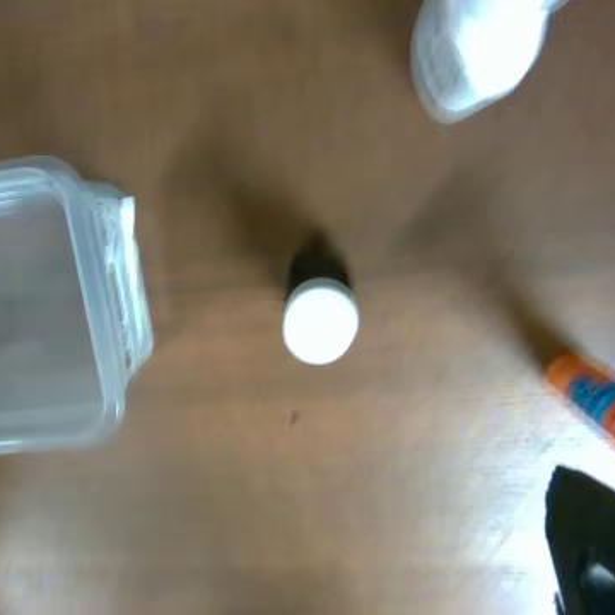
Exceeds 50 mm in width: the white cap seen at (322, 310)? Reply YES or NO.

NO

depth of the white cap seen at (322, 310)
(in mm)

225 mm

